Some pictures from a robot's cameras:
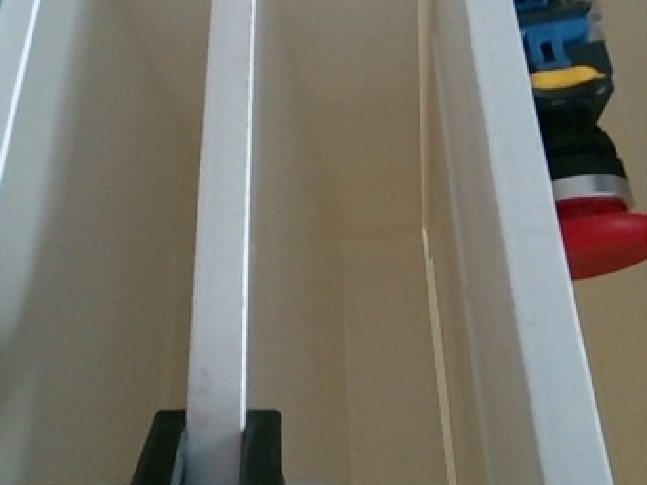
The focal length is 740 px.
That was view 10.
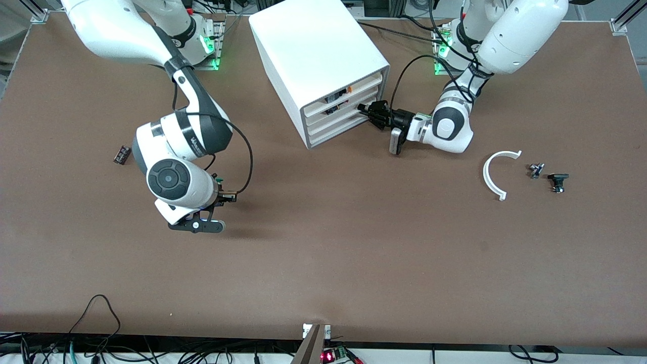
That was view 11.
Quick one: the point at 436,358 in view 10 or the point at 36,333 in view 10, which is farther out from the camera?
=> the point at 436,358 in view 10
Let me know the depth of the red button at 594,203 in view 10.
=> 18.2 centimetres
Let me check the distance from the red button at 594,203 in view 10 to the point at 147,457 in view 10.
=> 11.7 centimetres
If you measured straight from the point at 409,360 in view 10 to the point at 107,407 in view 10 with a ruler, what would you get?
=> 19.8 centimetres
